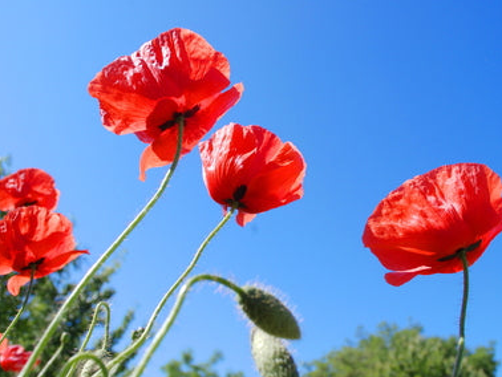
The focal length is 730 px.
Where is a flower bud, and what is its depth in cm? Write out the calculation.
Pixel: (268, 313)
Opposite edges: (242, 288), (299, 337)
Size in the image = √((299 − 242)² + (337 − 288)²) = 75 px
Physical size ≈ 2.1 cm
Depth = focal length × physical size / size in the image = 730 × 2.1 / 75 = 20.4 cm
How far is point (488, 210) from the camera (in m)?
0.30
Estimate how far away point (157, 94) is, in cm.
30.9
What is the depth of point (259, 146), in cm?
30.7
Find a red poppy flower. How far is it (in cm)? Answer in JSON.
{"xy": [437, 222], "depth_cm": 29.5}
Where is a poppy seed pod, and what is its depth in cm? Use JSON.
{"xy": [274, 363], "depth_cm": 20.5}
